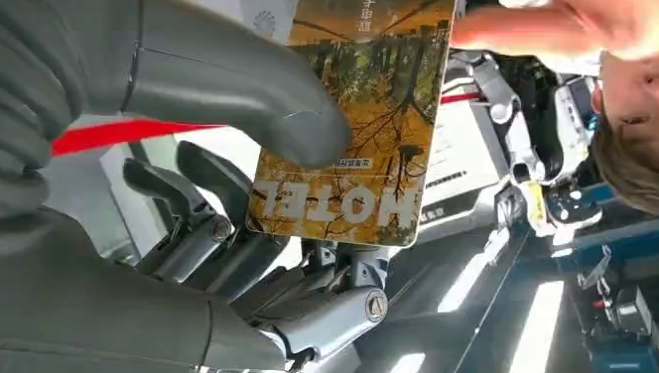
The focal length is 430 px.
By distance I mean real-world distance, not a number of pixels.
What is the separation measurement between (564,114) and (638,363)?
1106mm

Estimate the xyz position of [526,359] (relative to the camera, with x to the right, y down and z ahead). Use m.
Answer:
(1.187, 1.044, 2.474)

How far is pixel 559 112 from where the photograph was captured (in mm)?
1774

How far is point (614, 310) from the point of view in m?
1.80

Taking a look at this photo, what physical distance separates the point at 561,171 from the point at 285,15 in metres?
1.28

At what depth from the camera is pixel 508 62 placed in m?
1.80

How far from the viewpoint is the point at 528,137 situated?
1717mm

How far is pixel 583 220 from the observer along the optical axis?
1.82 meters

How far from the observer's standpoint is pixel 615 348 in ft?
5.84

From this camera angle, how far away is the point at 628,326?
1.76 metres

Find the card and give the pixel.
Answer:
(362, 106)

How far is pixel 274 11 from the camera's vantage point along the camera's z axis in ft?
4.56

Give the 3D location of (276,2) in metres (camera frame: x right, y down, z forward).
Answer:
(-0.164, -0.573, 1.374)
